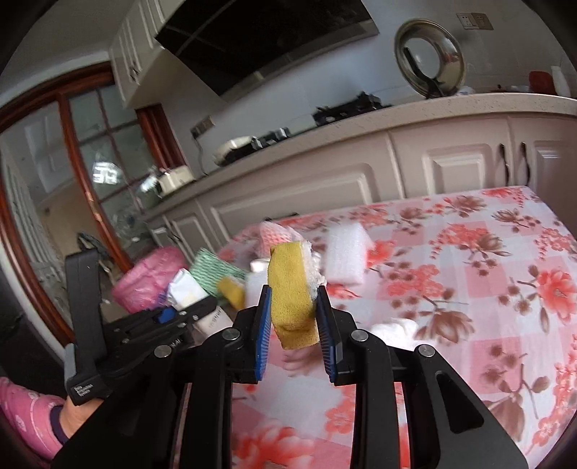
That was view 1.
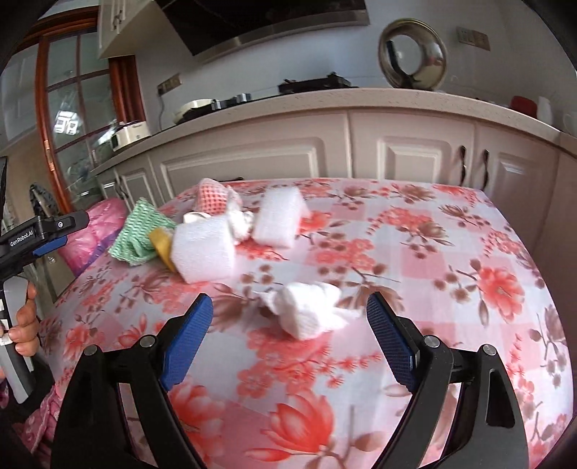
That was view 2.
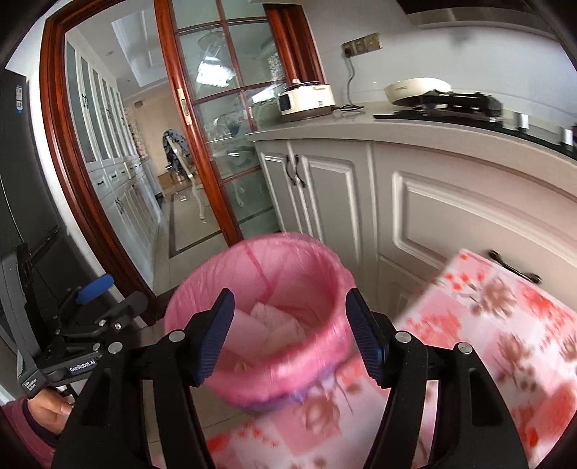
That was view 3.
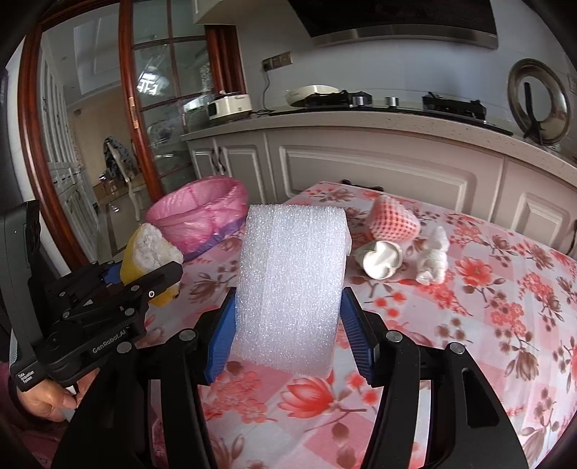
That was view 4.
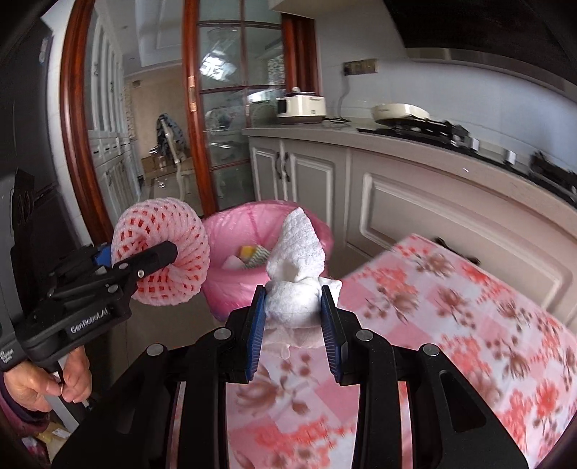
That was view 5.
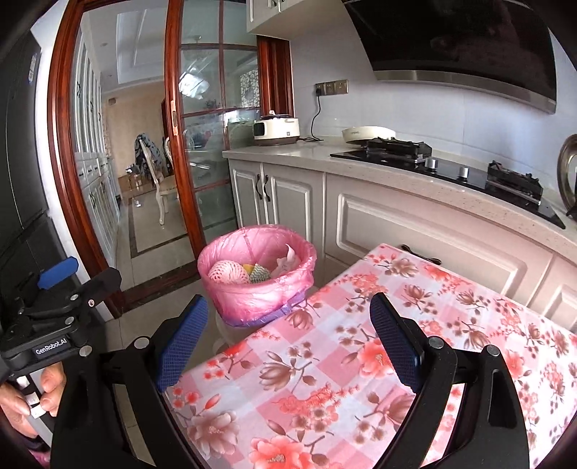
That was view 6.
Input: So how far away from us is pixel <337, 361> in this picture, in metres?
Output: Estimated at 0.302m.
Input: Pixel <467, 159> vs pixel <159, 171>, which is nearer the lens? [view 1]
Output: Pixel <467, 159> is the nearer one.
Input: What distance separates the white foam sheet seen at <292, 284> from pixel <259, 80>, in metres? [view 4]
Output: I get 1.636m.
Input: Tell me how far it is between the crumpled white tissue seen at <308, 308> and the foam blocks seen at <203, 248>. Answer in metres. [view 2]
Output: Just about 0.135m.
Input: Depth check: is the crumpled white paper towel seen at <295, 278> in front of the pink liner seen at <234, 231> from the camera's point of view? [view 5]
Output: yes
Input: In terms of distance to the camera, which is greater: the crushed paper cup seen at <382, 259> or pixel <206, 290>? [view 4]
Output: Pixel <206, 290> is further away.
